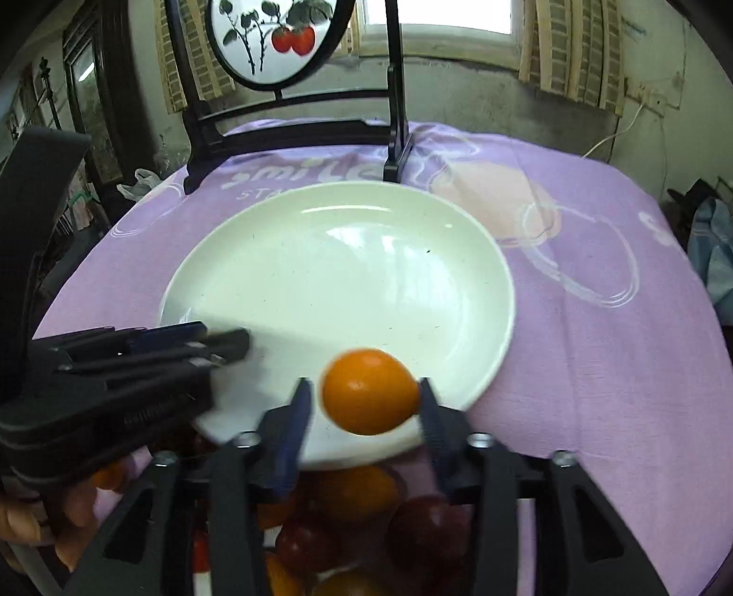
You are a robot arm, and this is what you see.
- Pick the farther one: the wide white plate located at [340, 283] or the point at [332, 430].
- The wide white plate located at [340, 283] sits farther back.
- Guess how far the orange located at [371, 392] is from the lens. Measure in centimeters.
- That's 10 cm.
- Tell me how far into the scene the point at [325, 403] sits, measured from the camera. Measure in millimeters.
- The depth is 102 mm.
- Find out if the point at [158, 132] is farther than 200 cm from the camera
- no
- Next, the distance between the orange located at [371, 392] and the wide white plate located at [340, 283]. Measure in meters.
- Around 0.13 m, point to point.
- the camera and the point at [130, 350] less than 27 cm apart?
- yes
